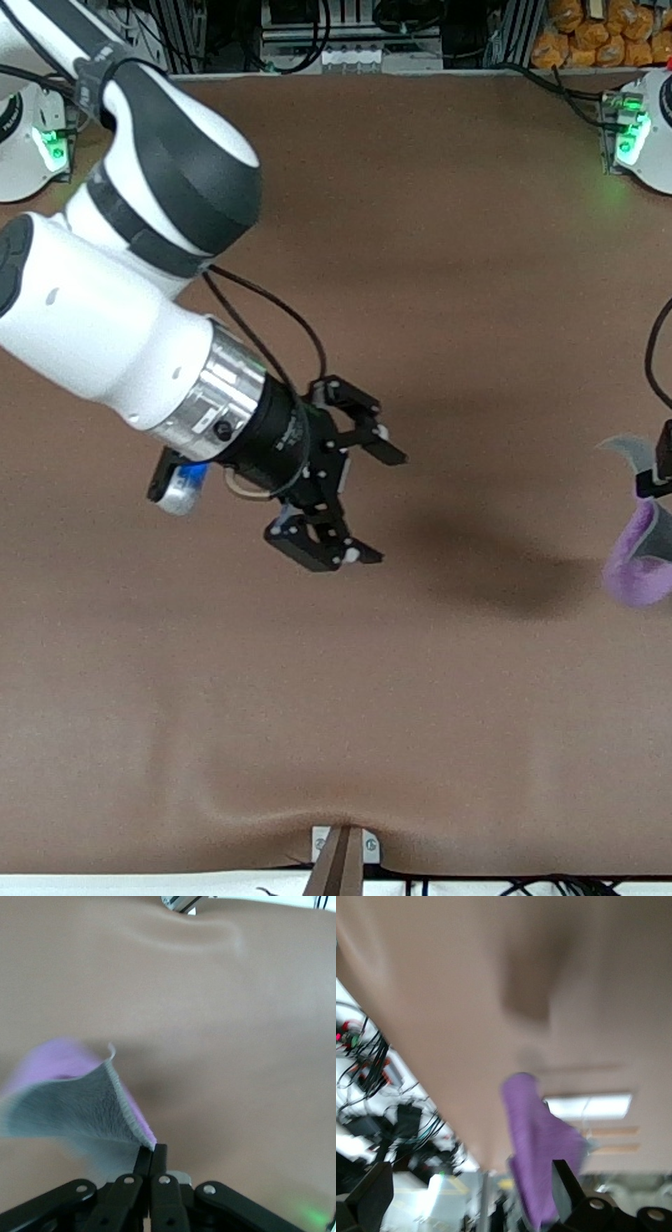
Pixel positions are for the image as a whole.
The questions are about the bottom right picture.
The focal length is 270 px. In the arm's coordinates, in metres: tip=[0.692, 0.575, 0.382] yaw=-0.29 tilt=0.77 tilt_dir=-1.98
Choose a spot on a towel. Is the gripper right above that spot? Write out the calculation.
Towel: pixel (537, 1151)
Where the gripper would land: (507, 923)
Offset right in the image ≈ 0.056 m
Offset up in the image ≈ -0.129 m
Image right, in the arm's axes = (cos(yaw), sin(yaw)) = (cos(-0.29), sin(-0.29)) = (0.958, -0.286)
Image up, in the arm's axes = (-sin(yaw), cos(yaw)) = (0.286, 0.958)
Move = offset right * image right + offset up * image up = 0.056 * (0.958, -0.286) + (-0.129) * (0.286, 0.958) = (0.017, -0.140) m
Goal = tip + move = (0.692, 0.575) + (0.017, -0.140) = (0.709, 0.435) m
Distance to move = sqrt(0.017^2 + (-0.140)^2) = 0.141 m
Lined up (within 0.02 m)? 0.141 >= 0.02, so no
